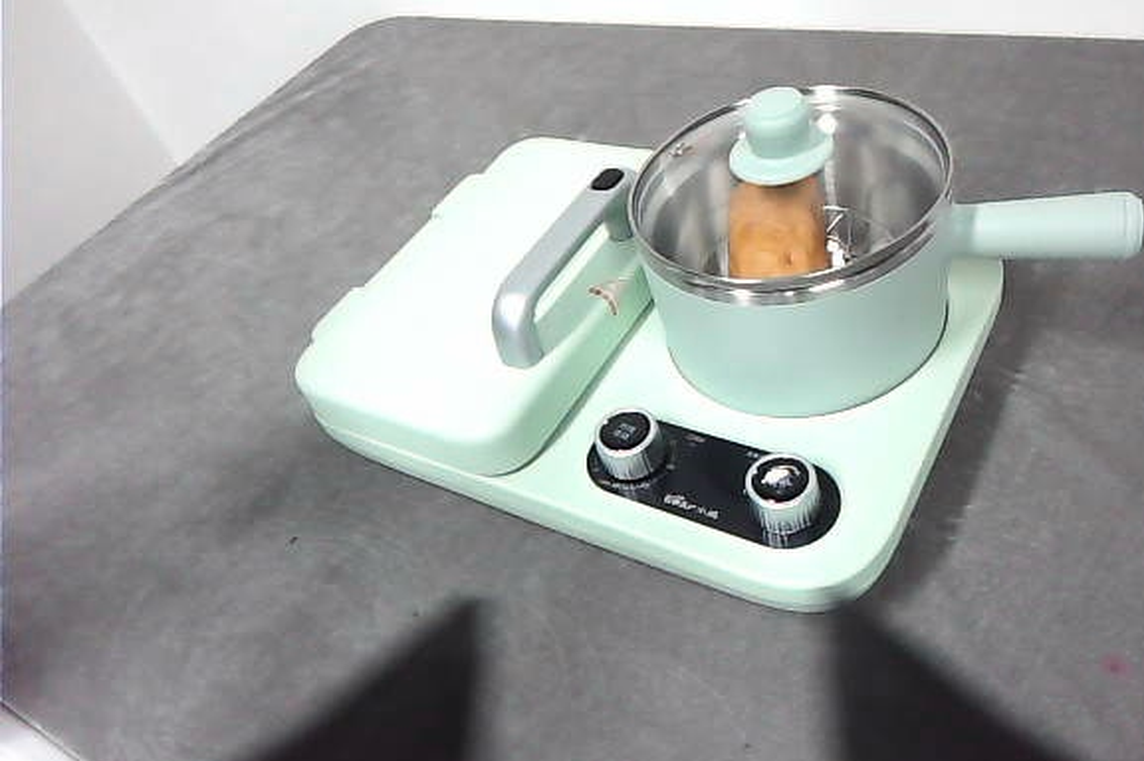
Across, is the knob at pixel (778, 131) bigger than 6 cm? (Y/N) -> N
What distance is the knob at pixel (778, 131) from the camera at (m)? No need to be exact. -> Roughly 0.41 m from the viewpoint.
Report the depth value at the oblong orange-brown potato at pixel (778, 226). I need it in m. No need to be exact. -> Roughly 0.43 m.
